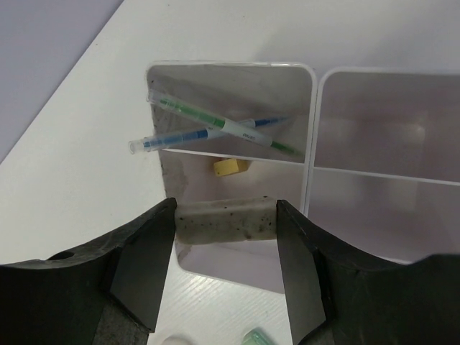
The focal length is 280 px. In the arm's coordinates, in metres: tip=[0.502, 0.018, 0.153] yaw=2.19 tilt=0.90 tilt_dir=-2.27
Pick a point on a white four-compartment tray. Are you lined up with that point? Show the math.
White four-compartment tray: at (390, 143)
Where the gripper would land if lowered vertically: (225, 206)
Error right in the picture ≈ 0.103 m
Error up in the picture ≈ 0.043 m
Picture right, in the arm's axes = (cos(yaw), sin(yaw)) = (cos(2.19), sin(2.19)) = (-0.580, 0.814)
Picture up, in the arm's axes = (-sin(yaw), cos(yaw)) = (-0.814, -0.580)
Move = error right × picture right + error up × picture up = 0.103 × (-0.580, 0.814) + 0.043 × (-0.814, -0.580) = (-0.095, 0.059) m
Goal = tip + move = (0.502, 0.018) + (-0.095, 0.059) = (0.407, 0.077) m
Length of the move = √((-0.095)² + 0.059²) = 0.112 m
Lined up (within 0.02 m)? 0.112 ≥ 0.02, so no
